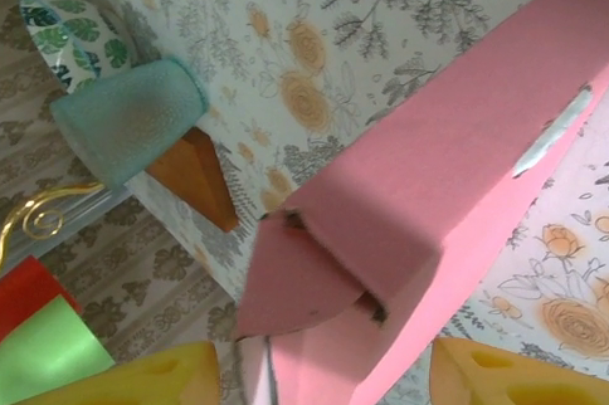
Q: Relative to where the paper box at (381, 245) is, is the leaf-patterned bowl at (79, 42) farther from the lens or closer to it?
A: farther
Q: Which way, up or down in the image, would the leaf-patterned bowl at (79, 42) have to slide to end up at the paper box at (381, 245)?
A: down
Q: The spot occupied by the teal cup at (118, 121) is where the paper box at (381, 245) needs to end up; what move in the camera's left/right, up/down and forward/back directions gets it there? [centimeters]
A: 15 to the left, 5 up and 25 forward
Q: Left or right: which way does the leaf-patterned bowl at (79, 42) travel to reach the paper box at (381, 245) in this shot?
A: right
